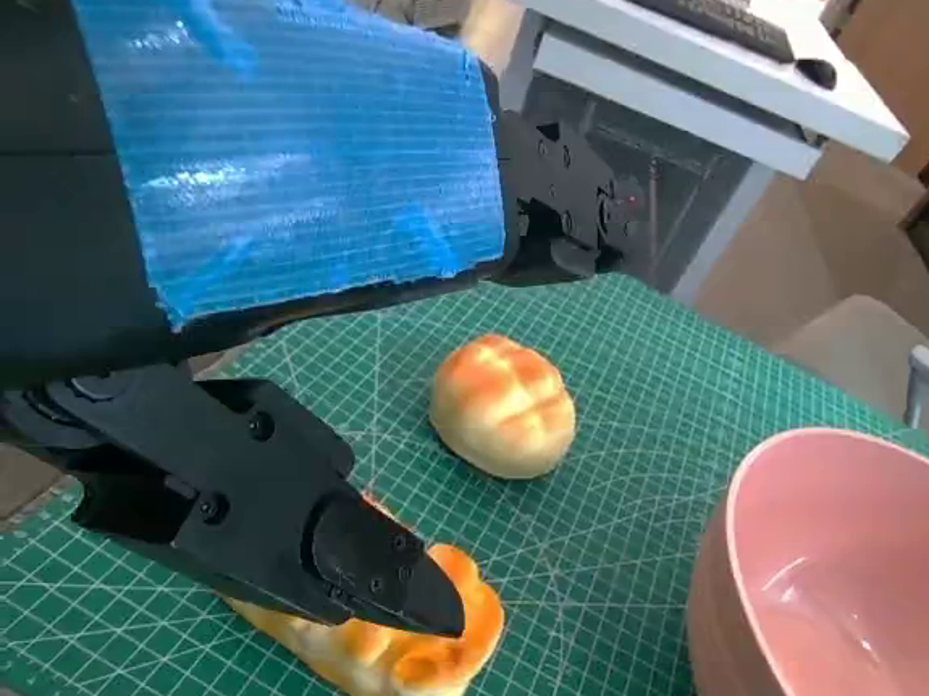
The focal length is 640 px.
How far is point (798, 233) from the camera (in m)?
2.717
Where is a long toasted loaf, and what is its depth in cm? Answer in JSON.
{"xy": [380, 653], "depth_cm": 21.4}
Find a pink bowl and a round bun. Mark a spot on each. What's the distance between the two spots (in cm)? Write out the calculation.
Pink bowl: at (881, 612), depth ≈ 32.4 cm
Round bun: at (504, 406), depth ≈ 30.6 cm
Gap across the image ≈ 22.2 cm
Depth gap = 32.4 − 30.6 = 1.8 cm
Distance = √(gap across the image² + depth gap²) = √(22.2² + 1.8²) = 22.3 cm
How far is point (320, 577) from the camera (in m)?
0.090
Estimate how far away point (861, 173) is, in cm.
360.0
